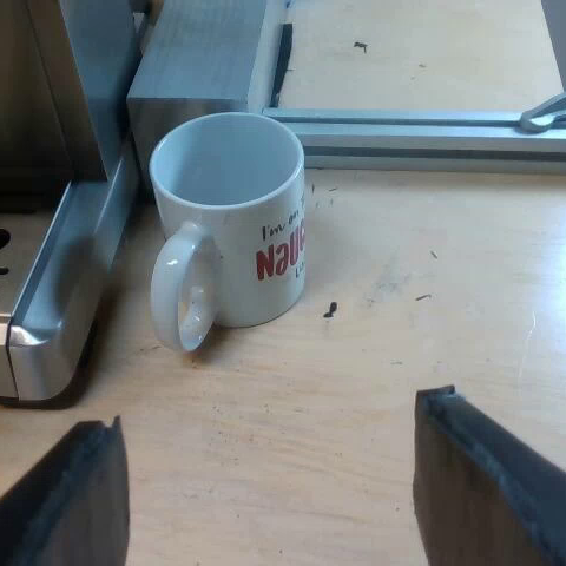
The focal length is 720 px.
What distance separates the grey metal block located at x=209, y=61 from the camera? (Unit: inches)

18.5 in

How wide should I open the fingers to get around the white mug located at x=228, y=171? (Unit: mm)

76 mm

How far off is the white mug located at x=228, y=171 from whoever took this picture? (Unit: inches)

16.7 in

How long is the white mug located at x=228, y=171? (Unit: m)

0.120 m

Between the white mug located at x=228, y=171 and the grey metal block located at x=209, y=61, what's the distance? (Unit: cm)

9.3 cm

